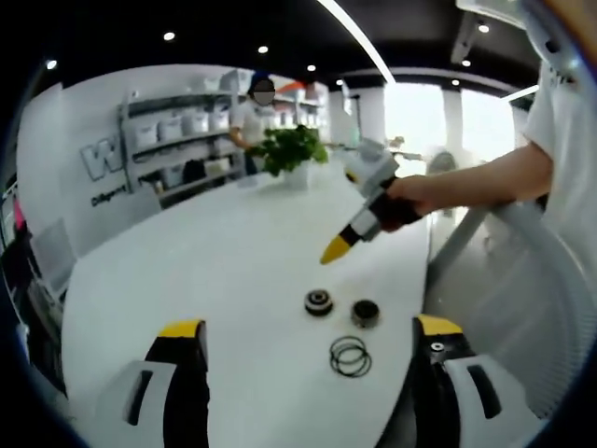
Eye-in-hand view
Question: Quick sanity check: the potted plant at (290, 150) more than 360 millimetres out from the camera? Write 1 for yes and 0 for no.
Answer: 1

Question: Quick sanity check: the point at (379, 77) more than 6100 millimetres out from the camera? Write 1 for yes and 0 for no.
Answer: 0

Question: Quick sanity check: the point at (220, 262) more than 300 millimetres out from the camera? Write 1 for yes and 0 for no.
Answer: 1

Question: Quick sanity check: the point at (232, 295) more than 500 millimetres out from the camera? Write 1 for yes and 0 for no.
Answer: 0

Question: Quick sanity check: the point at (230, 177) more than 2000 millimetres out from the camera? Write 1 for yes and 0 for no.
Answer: 1

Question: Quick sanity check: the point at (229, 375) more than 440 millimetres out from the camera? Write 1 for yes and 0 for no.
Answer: 0

